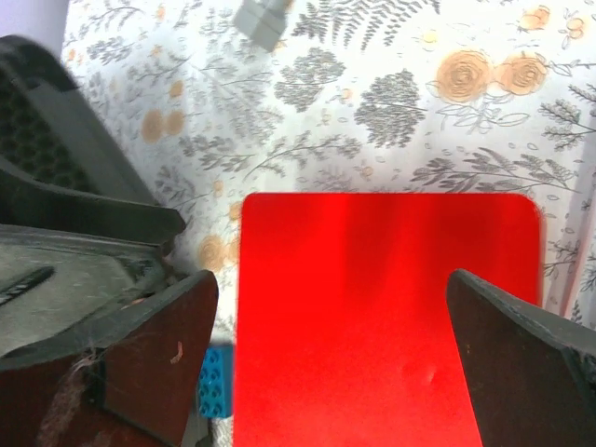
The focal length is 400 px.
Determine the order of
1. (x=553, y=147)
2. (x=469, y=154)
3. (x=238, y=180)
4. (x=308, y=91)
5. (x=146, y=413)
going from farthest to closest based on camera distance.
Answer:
(x=238, y=180) → (x=308, y=91) → (x=469, y=154) → (x=553, y=147) → (x=146, y=413)

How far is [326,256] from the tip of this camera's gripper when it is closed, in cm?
11.7

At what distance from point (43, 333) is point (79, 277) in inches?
0.85

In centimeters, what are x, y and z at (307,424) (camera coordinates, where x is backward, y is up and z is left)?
(-26.9, -13.5, -0.7)

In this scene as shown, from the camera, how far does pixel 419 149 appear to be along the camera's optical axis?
30.4 centimetres

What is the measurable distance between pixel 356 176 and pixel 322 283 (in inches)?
4.27

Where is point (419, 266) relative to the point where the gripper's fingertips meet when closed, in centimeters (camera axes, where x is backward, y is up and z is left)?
(-8.0, -0.5, -5.8)

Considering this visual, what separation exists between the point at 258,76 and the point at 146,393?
357 mm

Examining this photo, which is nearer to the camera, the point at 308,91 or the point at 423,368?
the point at 423,368

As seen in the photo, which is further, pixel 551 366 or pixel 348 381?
pixel 348 381

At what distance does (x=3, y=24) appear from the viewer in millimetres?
611

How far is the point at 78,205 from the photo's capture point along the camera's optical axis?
0.732ft

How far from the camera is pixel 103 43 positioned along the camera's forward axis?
0.566 m

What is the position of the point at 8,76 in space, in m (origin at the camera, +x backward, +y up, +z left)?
(-0.313, 0.107, 0.210)

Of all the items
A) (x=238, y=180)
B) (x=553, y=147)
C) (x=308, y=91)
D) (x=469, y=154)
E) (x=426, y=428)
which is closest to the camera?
(x=426, y=428)

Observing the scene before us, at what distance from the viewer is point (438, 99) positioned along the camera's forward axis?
0.298 m

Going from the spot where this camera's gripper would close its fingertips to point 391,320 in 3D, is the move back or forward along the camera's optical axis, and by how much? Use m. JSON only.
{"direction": "forward", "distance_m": 0.089}

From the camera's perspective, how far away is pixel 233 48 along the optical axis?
0.425 metres

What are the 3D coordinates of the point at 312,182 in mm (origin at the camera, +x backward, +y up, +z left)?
(-358, 36, -14)

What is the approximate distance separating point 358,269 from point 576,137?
0.165 m

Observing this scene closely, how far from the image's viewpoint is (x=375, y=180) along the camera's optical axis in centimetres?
32.3

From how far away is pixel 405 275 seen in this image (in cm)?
23.4

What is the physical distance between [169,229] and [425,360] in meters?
0.165

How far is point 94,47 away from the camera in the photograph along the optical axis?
57.9cm

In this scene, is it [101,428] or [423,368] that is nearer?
[101,428]

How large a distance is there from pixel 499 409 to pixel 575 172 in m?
0.209

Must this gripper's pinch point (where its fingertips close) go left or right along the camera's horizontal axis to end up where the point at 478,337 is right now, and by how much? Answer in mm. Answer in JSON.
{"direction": "right", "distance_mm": 40}
